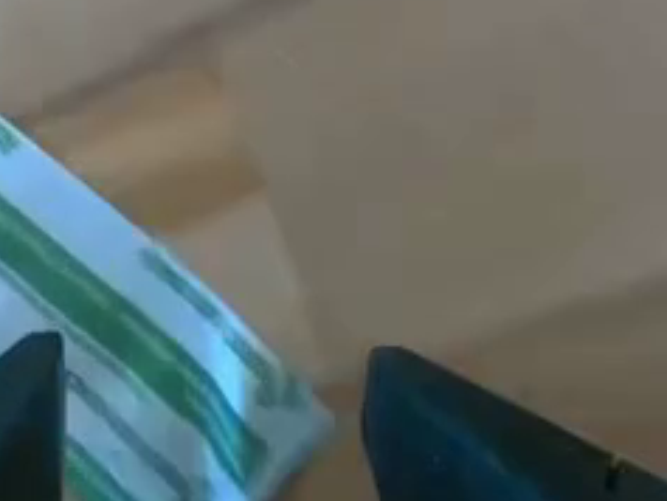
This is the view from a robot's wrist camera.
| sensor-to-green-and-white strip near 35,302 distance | 0.115 m. |
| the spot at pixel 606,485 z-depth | 0.077 m. |
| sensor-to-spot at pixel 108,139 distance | 0.112 m. |
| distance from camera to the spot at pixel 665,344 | 0.104 m. |
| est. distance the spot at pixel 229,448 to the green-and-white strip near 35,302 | 0.031 m. |
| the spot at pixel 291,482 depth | 0.111 m. |
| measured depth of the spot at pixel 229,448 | 0.112 m. |
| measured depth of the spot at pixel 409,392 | 0.097 m. |
